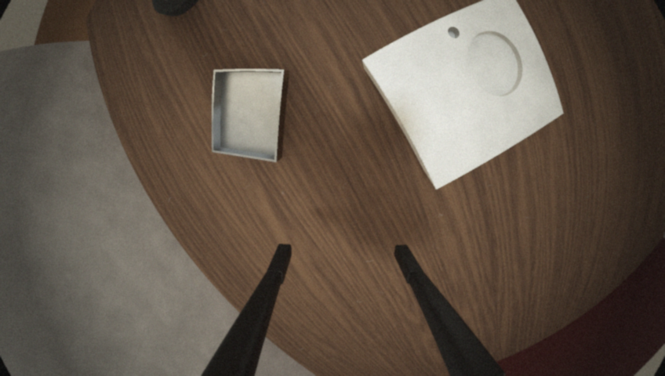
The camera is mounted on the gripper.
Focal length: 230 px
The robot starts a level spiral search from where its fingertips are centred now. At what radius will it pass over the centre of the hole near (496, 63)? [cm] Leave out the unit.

17.5

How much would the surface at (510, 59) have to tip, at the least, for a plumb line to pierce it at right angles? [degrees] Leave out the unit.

0

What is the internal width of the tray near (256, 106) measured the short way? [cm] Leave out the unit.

7.3

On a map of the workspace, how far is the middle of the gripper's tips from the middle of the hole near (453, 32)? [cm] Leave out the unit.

17.1

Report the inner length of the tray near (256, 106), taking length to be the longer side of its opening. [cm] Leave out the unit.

8.3

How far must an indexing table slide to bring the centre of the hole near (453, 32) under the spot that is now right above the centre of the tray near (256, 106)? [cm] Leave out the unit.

19.0

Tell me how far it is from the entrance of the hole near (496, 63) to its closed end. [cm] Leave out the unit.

0.7

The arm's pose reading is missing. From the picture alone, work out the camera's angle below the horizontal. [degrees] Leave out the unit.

66

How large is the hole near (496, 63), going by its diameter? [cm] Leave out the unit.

5.0

